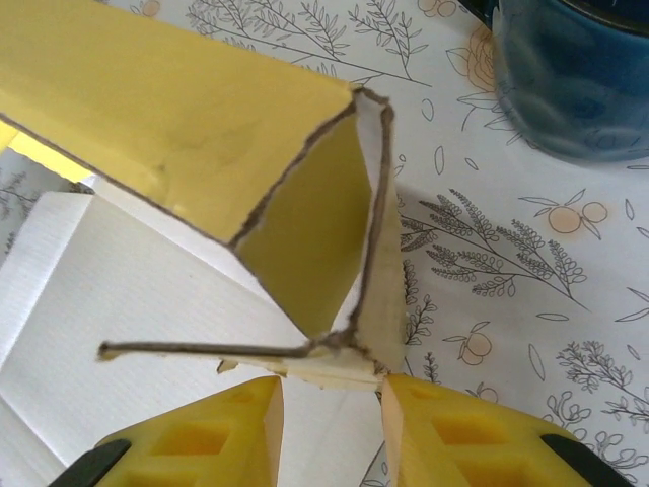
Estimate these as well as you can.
farther from lens, the mug at <578, 81> or pixel <199, 449> ... The mug at <578, 81>.
pixel <626, 197> distance from viewpoint ... 0.151 meters.
excess range of pixel <420, 245> relative to pixel <510, 427> ... 0.108 meters.
